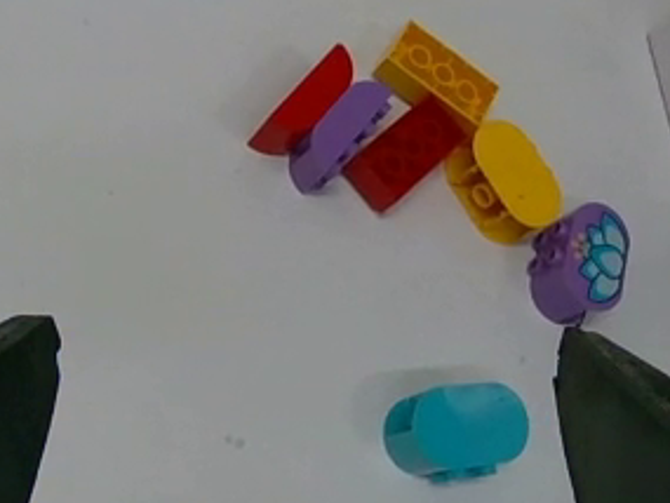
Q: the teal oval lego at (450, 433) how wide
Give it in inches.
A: 1.7 inches
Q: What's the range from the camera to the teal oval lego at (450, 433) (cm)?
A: 42.2 centimetres
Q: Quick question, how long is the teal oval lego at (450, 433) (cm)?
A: 6.8 centimetres
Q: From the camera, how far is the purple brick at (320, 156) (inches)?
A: 17.4 inches
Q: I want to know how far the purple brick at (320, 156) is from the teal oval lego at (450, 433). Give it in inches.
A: 5.6 inches
